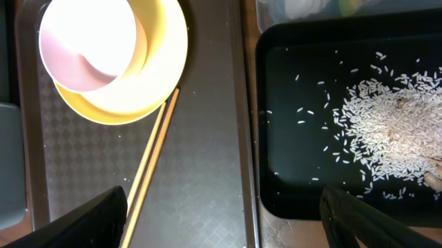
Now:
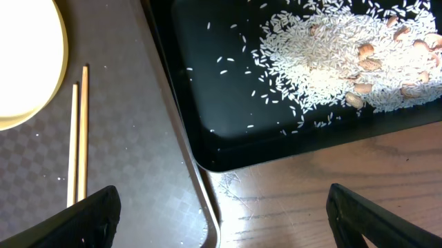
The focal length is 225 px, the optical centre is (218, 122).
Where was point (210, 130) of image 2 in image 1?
[275, 173]
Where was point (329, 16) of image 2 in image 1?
[421, 93]
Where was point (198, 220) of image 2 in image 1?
out of view
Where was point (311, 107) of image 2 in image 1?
[383, 177]
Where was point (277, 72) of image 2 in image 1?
[355, 134]
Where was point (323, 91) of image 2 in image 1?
[400, 164]
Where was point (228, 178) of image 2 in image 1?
[280, 223]
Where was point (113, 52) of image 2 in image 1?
[204, 82]
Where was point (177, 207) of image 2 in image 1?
[223, 236]
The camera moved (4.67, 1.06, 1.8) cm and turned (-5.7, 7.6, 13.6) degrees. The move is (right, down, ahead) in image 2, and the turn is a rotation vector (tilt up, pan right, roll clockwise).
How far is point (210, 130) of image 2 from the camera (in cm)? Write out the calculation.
Match in image 1: (275, 173)
Lens distortion: small
With the camera's turn undone = (275, 173) rotated by (5.7, -7.6, -13.6) degrees = (251, 138)
Disparity in x = 251 - 210 = 41 px
Pixels from centre = 251 - 218 = 33 px
Depth = (focal length · move right - pixels from centre · move ahead) / disparity = (225 · 4.67 - 33 · 1.8) / 41 = (1050.75 - 59.4) / 41 = 991.35 / 41 = 24.2 cm
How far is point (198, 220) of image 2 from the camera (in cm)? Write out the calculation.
Match in image 1: out of view, so can't triangulate
Depth by eye ≈ 26.0 cm
